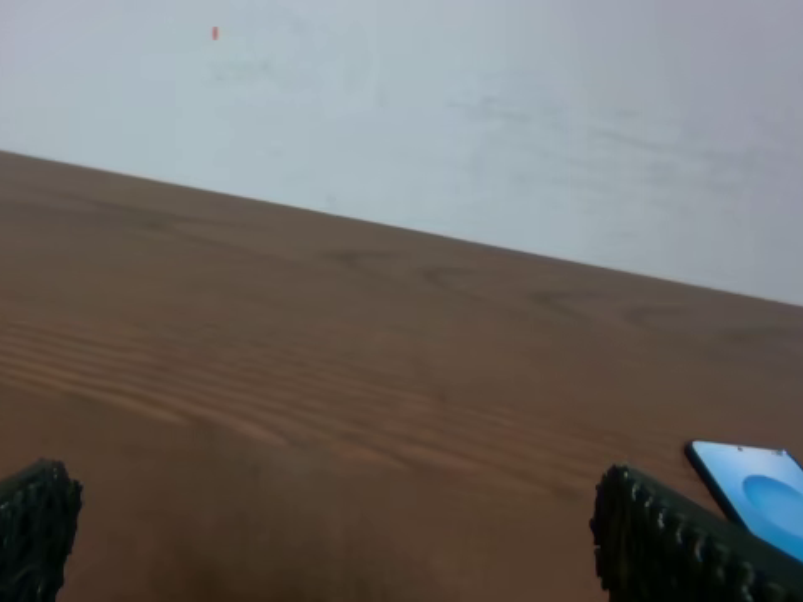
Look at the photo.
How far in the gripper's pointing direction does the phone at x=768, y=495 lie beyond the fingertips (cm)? Ignoring sideways offset, the phone at x=768, y=495 is ahead of the fingertips along the approach axis by 17.7 cm.
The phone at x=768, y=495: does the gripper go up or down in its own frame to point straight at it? In the gripper's frame, the vertical direction toward the phone at x=768, y=495 is down.
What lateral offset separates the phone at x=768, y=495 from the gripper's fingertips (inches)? The lateral shift required before the jaws line up with the phone at x=768, y=495 is 10.5 in to the right.
